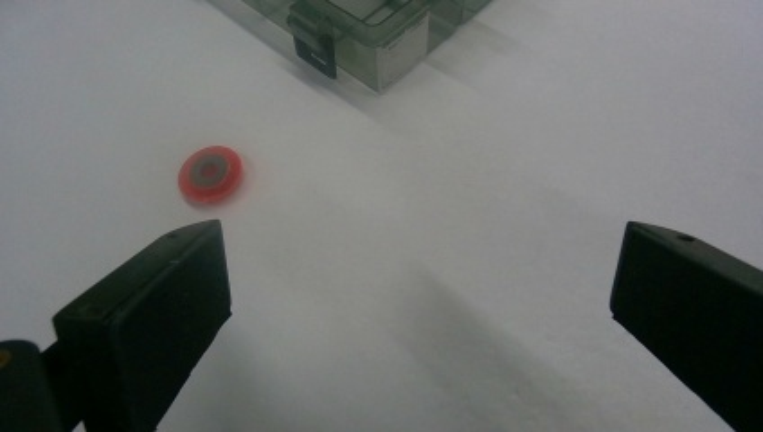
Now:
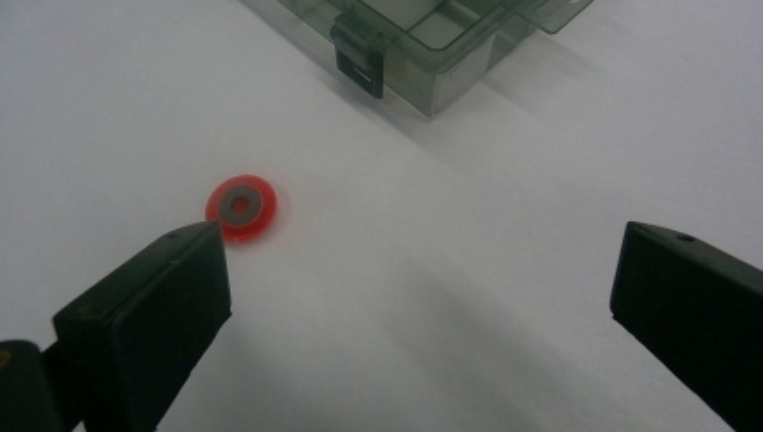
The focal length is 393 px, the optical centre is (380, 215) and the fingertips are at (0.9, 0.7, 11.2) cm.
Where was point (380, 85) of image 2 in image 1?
[333, 66]
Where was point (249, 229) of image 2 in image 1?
[216, 191]
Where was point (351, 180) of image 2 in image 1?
[309, 148]
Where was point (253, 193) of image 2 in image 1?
[221, 161]
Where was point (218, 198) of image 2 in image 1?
[189, 166]
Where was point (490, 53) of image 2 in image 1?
[427, 34]
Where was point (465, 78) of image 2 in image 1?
[406, 55]
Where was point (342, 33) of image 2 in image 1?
[297, 20]
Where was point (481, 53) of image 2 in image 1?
[418, 32]
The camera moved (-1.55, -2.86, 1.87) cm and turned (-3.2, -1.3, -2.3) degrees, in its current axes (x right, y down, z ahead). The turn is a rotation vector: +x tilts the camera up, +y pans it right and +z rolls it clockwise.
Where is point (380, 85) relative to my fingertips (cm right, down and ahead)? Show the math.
In image 1: (333, 66)
Lens distortion: small
With the camera's turn undone = (333, 66) rotated by (3.2, 1.3, 2.3) degrees = (348, 39)
Disparity in y = 39 - 85 = -46 px
Pixels from centre = 39 - 215 = -176 px
Depth = (focal length * move down - pixels from centre * move ahead) / disparity = (393 * (-2.86) - (-176) * 1.87) / (-46) = (-1123.98 - (-329.12)) / (-46) = -794.86 / (-46) = 17.3 cm
Right of the camera = (x - centre x) * depth / focal length = (380 - 380) * 17.3 / 393 = 0.0 cm
Down from the camera = (y - centre y) * depth / focal length = (85 - 215) * 17.3 / 393 = -5.7 cm
From the fingertips = (right, down, depth) - fingertips = (0.0, -5.7, 17.3) - (0.9, 0.7, 11.2) = (-0.9, -6.4, 6.1) cm
If I closed now, would that point be between the fingertips? no
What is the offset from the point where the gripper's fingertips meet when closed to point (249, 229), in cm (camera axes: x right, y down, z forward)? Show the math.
In image 1: (216, 191)
Lens distortion: small
With the camera's turn undone = (216, 191) rotated by (3.2, 1.3, 2.3) degrees = (227, 163)
Disparity in y = 163 - 229 = -66 px
Pixels from centre = 163 - 215 = -52 px
Depth = (focal length * move down - pixels from centre * move ahead) / disparity = (393 * (-2.86) - (-52) * 1.87) / (-66) = (-1123.98 - (-97.24)) / (-66) = -1026.74 / (-66) = 15.6 cm
Right of the camera = (x - centre x) * depth / focal length = (249 - 380) * 15.6 / 393 = -5.2 cm
Down from the camera = (y - centre y) * depth / focal length = (229 - 215) * 15.6 / 393 = 0.6 cm
From the fingertips = (right, down, depth) - fingertips = (-5.2, 0.6, 15.6) - (0.9, 0.7, 11.2) = (-6.1, -0.1, 4.4) cm
If I closed now, would that point be between the fingertips? no
